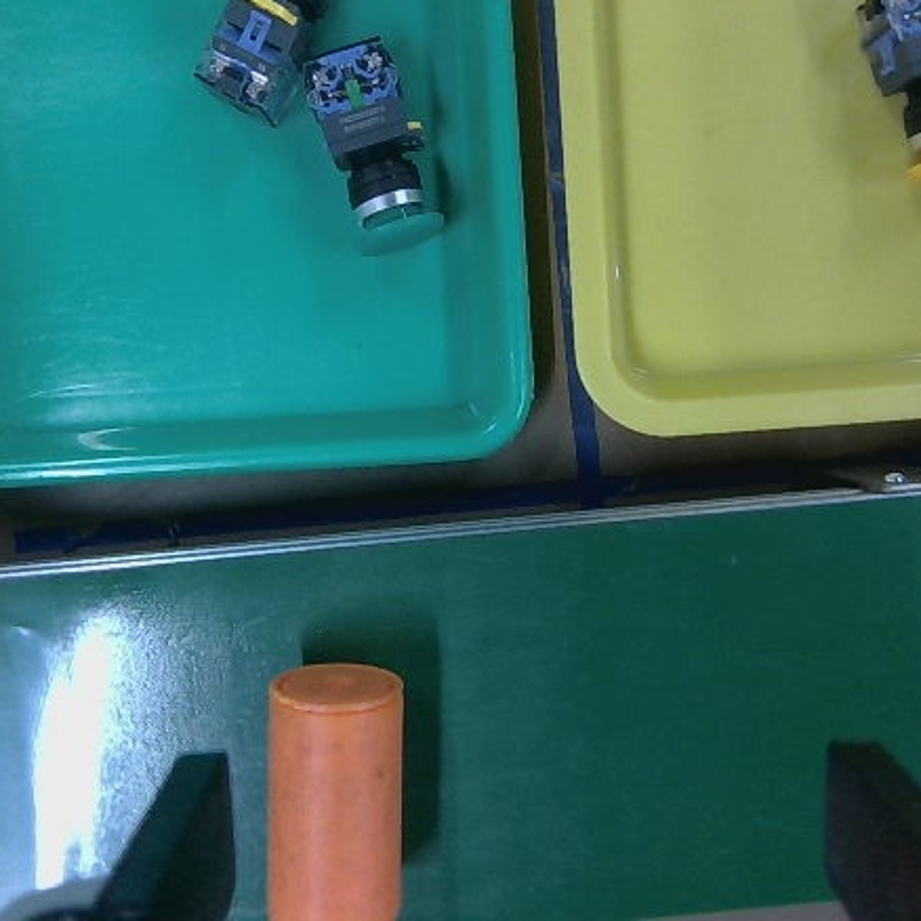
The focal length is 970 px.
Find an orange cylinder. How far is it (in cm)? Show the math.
Location: (335, 715)
Opposite edges: (270, 792), (400, 792)
Size in the image = 400 - 270 = 130 px
Real size ≈ 4.4 cm
Distance from the camera = focal length × real size / size in the image = 970 × 4.4 / 130 = 32.8 cm
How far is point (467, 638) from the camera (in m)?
0.354
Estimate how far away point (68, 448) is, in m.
0.401
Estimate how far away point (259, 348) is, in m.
0.411
